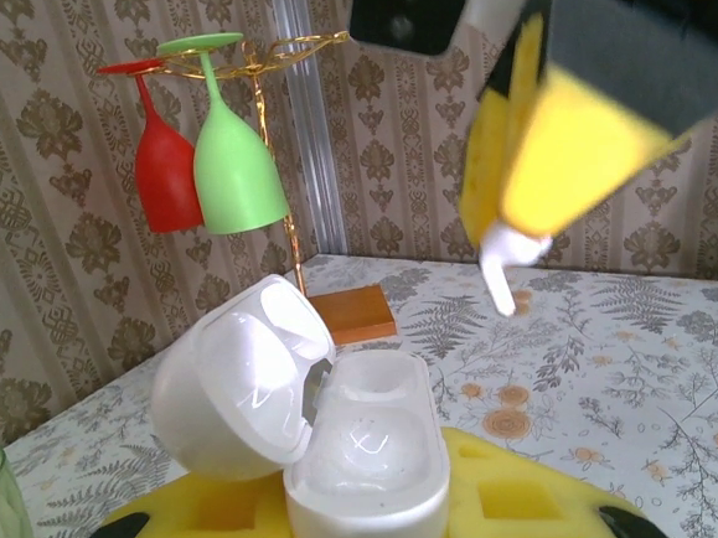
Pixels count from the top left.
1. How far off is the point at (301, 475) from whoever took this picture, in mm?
59 millimetres
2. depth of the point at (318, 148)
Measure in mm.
875 millimetres
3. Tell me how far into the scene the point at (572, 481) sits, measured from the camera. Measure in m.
0.068 metres
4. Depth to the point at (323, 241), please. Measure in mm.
937 millimetres
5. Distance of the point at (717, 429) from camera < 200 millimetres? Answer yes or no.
no
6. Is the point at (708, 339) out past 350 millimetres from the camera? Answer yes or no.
yes
